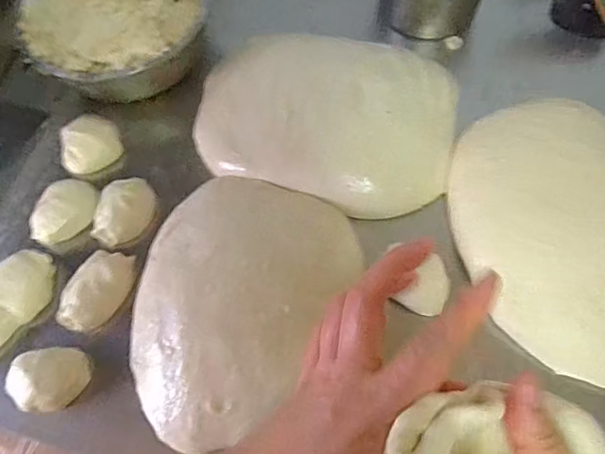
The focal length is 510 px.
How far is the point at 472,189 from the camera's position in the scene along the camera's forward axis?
1.931ft

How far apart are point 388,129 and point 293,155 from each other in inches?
4.65

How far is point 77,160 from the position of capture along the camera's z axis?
2.117ft

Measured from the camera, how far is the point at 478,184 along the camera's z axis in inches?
23.09

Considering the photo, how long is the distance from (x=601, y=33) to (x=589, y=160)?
328 millimetres

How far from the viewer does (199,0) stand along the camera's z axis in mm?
676

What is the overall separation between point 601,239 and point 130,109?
1.966 feet

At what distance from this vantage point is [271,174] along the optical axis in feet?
1.956

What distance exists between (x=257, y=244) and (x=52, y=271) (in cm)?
24.5

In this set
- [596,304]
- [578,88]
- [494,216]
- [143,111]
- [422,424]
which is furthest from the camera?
[578,88]

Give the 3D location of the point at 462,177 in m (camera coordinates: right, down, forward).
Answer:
(0.186, -0.058, 0.597)

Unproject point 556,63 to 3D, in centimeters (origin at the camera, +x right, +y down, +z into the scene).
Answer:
(39.5, -25.3, 79.5)

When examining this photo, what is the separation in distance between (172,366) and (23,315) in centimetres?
19.6

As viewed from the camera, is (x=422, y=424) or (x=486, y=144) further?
(x=486, y=144)

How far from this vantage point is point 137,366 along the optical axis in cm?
52.3

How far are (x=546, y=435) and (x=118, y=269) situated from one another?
18.52 inches

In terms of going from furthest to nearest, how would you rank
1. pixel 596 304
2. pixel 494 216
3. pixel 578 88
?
pixel 578 88 → pixel 494 216 → pixel 596 304

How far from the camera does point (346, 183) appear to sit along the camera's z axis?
0.598 meters

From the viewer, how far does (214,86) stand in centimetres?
67.5

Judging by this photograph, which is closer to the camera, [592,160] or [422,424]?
[422,424]

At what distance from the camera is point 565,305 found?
531 millimetres

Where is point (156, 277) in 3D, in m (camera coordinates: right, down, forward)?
(-0.155, 0.054, 0.543)

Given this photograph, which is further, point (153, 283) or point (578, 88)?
point (578, 88)
